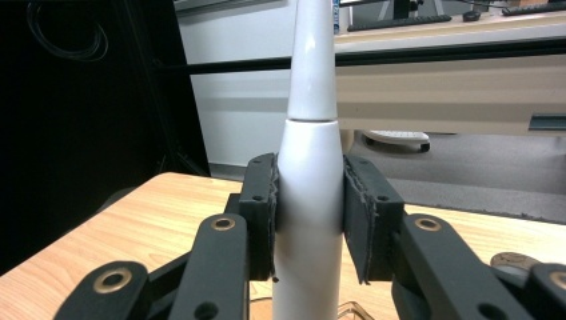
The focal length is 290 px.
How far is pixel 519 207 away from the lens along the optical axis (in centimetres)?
117.0

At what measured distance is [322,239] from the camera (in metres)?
0.096

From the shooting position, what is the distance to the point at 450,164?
1.513 m

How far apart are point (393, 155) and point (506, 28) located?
0.849m

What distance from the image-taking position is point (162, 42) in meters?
1.315

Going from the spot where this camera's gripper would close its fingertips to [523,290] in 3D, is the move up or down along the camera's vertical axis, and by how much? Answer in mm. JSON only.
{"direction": "down", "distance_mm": 20}

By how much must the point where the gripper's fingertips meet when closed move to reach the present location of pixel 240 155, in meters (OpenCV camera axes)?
(-0.240, -0.031, 1.508)

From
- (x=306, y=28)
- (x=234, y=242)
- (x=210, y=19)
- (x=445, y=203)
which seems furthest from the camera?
(x=210, y=19)

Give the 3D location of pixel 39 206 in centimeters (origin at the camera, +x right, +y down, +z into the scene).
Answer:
(-91.6, 17.5, 108.5)

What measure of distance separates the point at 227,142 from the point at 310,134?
1.557 metres

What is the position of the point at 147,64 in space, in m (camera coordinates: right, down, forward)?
(-0.591, -0.417, 1.266)

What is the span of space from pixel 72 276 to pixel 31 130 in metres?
0.983

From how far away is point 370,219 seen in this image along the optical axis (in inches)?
2.99

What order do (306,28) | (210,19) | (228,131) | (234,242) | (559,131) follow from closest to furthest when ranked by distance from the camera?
1. (234,242)
2. (306,28)
3. (559,131)
4. (210,19)
5. (228,131)

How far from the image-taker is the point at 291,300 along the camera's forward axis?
0.106 meters

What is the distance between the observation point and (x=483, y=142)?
167.9cm

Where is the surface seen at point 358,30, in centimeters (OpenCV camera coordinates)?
(34.8, -59.6, 132.5)

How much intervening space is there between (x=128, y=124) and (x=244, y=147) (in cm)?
57.4

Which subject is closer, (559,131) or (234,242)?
(234,242)

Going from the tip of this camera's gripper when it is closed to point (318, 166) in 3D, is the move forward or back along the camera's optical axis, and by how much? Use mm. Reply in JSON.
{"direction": "back", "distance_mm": 21}

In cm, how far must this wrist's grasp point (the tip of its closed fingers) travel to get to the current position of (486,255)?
28.3

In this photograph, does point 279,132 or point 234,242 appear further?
point 279,132

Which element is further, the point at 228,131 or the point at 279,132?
the point at 228,131

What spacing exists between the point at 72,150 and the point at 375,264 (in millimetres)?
1391

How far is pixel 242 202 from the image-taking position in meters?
0.076

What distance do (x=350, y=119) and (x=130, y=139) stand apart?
40.82 inches

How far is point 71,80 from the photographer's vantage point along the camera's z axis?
1125mm
